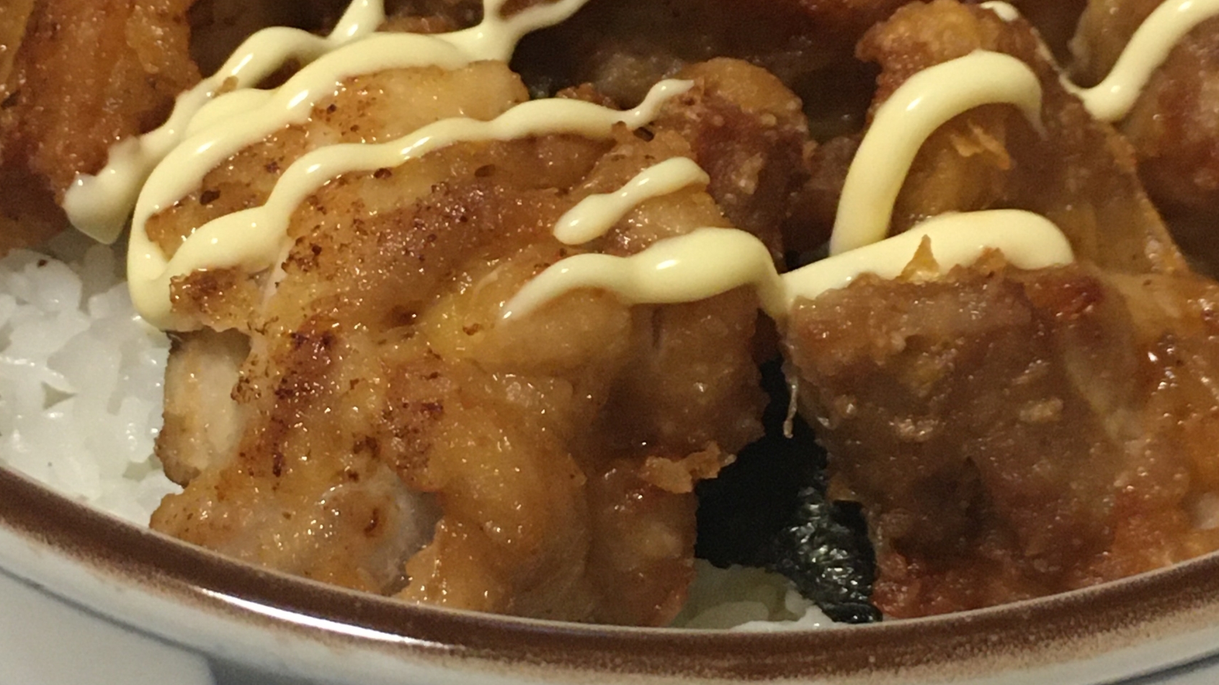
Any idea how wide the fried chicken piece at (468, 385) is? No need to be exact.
Roughly 58 millimeters
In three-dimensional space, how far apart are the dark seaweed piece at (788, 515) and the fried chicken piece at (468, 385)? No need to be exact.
Roughly 44 millimeters
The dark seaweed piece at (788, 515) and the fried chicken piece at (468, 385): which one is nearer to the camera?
The fried chicken piece
